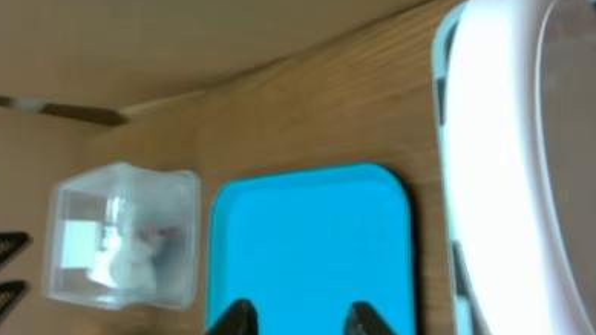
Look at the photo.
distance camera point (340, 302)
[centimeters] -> approximately 46.5cm
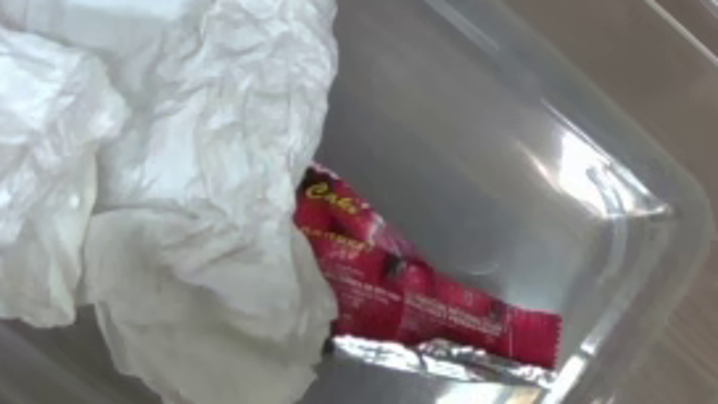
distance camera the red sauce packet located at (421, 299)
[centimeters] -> approximately 25.4cm
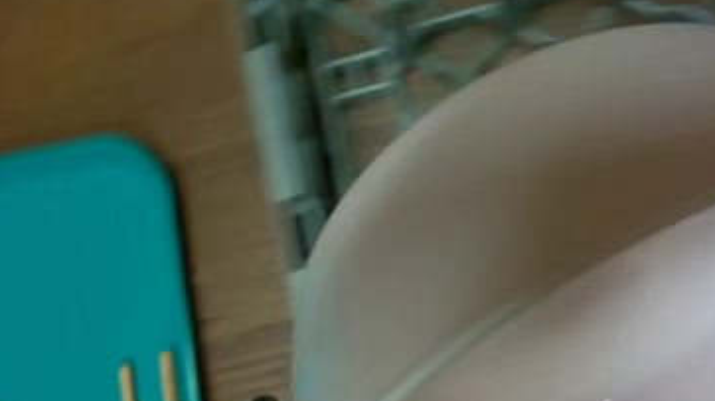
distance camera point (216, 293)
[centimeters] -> approximately 37.3cm
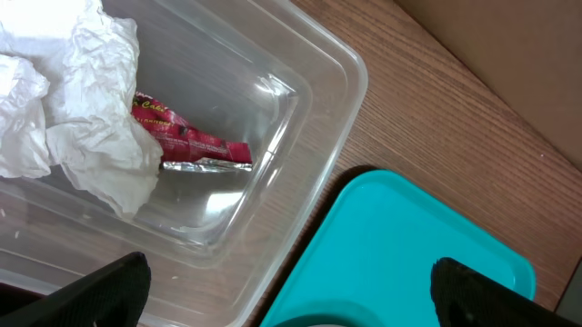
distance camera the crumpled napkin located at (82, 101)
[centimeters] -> approximately 19.1cm
